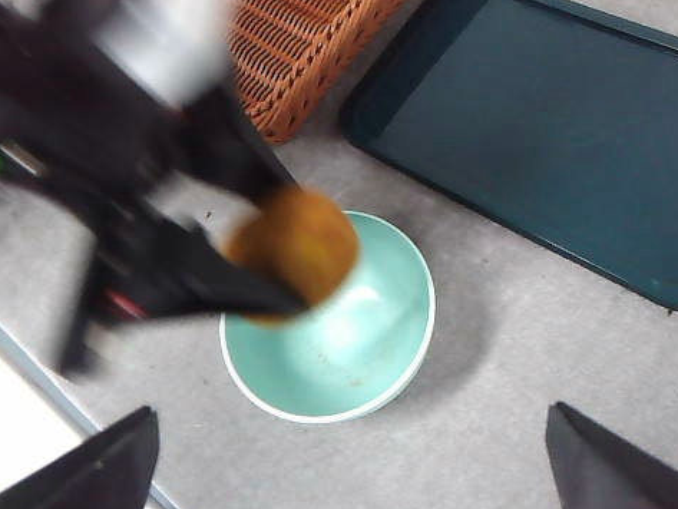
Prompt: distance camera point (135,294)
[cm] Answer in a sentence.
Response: The estimated depth of point (135,294) from the camera is 23.5 centimeters.

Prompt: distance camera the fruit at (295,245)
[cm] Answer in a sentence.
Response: The estimated depth of the fruit at (295,245) from the camera is 27.1 centimeters.

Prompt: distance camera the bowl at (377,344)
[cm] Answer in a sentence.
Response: The estimated depth of the bowl at (377,344) from the camera is 38.7 centimeters.

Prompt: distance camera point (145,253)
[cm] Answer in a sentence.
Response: The estimated depth of point (145,253) from the camera is 23.5 centimeters.

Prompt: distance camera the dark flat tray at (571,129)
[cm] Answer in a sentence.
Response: The estimated depth of the dark flat tray at (571,129) from the camera is 40.7 centimeters.

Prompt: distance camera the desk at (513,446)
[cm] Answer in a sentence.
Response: The estimated depth of the desk at (513,446) from the camera is 34.2 centimeters.

